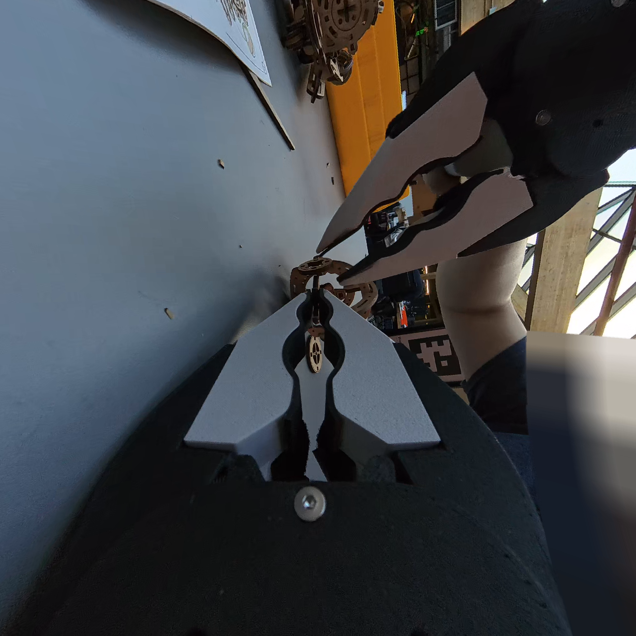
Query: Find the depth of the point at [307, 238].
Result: It's roughly 231 mm from the lens.
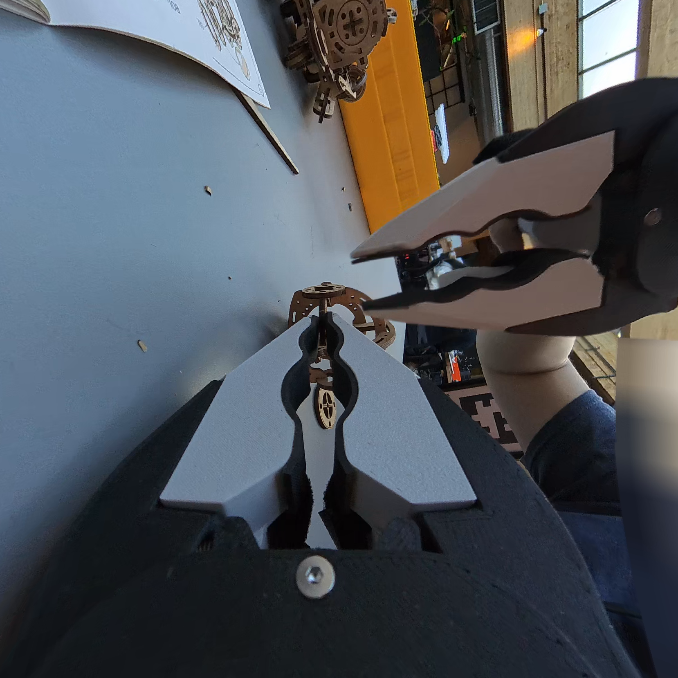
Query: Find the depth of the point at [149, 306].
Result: It's roughly 99 mm from the lens.
